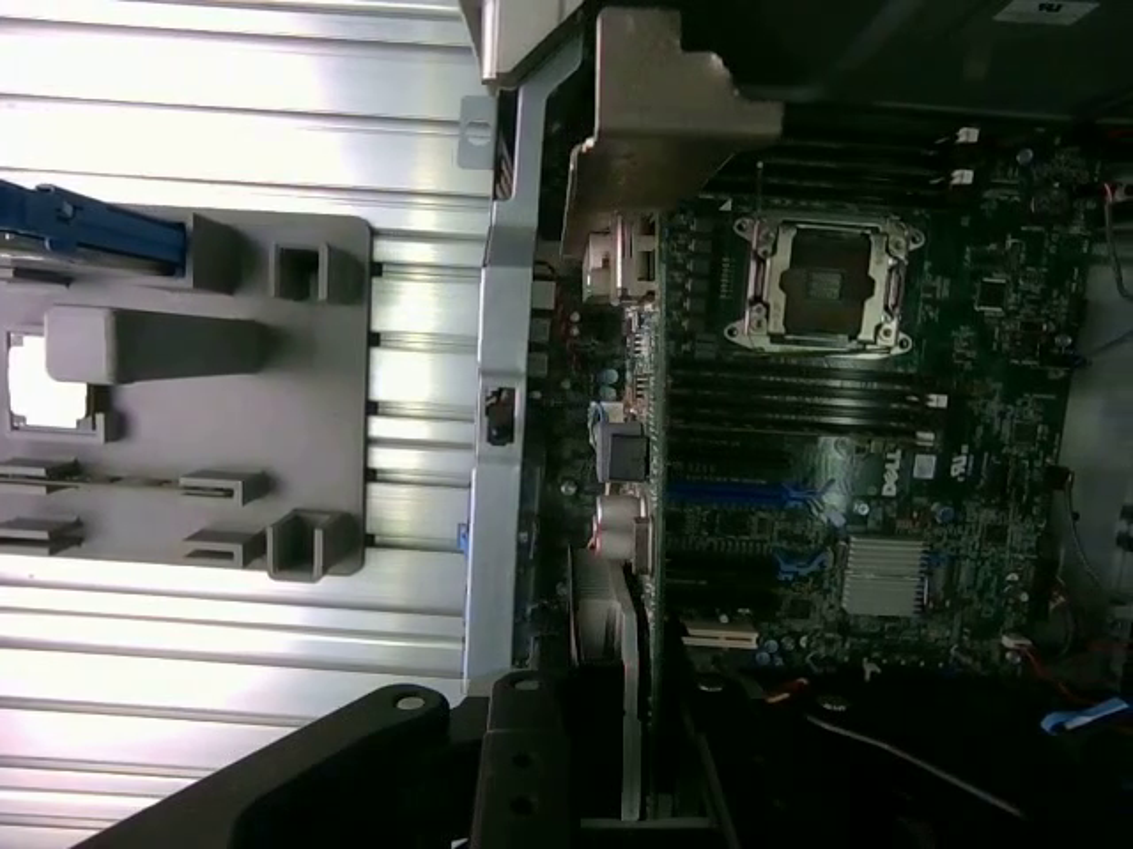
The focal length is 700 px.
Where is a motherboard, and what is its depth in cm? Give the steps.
Pixel: (871, 367)
Opposite edges: (877, 193), (877, 665)
Apparent span = 665 − 193 = 472 px
Physical span ≈ 26.5 cm
Distance = focal length × physical span / apparent span = 700 × 26.5 / 472 = 39.3 cm
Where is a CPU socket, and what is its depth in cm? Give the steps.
Pixel: (824, 273)
Opposite edges: (749, 281), (903, 287)
Apparent span = √((903 − 749)² + (287 − 281)²) = 154 px
Physical span ≈ 8.2 cm
Distance = focal length × physical span / apparent span = 700 × 8.2 / 154 = 37.3 cm
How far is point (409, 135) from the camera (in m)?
0.39
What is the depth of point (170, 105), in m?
0.39
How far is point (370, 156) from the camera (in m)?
0.39
